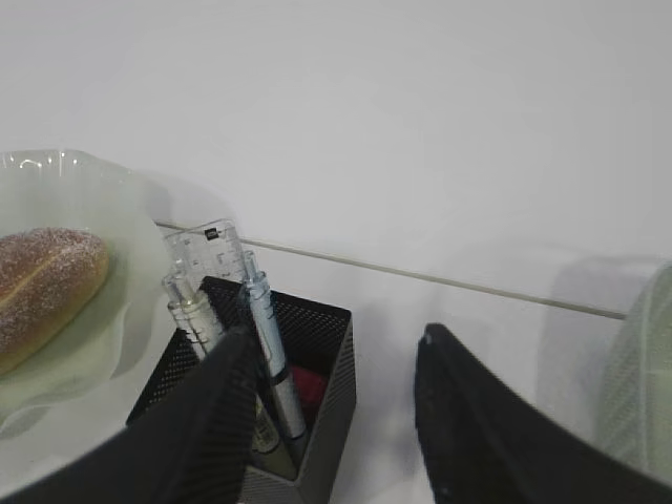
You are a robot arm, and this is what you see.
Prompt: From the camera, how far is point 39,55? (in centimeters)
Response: 55.2 centimeters from the camera.

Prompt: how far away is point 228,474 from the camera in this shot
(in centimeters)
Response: Somewhere near 9.5 centimeters.

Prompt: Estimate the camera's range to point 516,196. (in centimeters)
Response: The camera is 40.0 centimeters from point 516,196.

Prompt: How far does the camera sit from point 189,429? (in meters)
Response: Around 0.077 meters.

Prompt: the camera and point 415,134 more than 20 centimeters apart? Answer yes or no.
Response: yes

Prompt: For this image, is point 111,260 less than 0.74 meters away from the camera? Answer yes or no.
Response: yes

